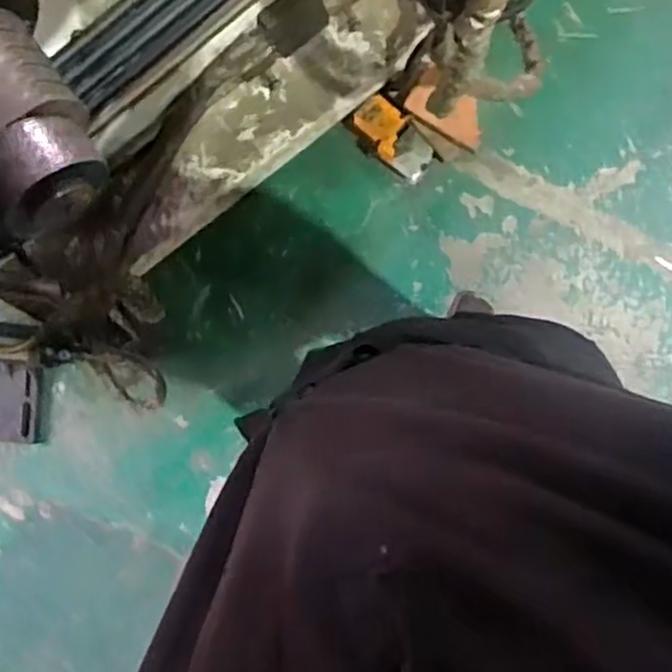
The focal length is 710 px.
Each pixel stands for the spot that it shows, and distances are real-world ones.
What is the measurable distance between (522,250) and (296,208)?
48.7cm

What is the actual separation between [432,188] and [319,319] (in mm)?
370

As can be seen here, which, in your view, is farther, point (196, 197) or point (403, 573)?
point (196, 197)

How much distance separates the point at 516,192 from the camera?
152.0cm

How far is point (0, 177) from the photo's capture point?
1.288ft

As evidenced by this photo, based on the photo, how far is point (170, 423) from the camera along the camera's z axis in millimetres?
1564

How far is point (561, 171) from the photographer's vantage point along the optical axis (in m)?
1.522

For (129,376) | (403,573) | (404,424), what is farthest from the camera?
(129,376)

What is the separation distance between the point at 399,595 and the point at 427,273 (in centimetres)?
130.8

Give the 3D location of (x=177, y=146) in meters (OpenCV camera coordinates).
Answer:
(-0.275, -0.328, 1.241)

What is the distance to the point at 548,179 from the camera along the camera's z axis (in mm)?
1527

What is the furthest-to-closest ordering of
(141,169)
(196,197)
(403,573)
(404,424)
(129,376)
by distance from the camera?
(129,376) → (196,197) → (141,169) → (404,424) → (403,573)

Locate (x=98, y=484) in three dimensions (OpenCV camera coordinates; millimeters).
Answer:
(-538, 337, 1615)

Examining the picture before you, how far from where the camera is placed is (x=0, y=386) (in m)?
1.563

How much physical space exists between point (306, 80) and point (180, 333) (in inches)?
23.43

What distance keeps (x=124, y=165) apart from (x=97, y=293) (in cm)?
26.8

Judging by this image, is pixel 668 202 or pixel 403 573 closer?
pixel 403 573

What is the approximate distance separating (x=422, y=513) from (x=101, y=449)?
1437mm

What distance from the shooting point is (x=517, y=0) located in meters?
1.246

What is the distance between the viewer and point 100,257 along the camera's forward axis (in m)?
1.301

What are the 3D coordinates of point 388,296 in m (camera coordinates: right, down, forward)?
(0.113, -0.086, 1.544)

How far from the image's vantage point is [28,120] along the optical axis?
39.5 centimetres

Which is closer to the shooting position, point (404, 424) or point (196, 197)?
point (404, 424)
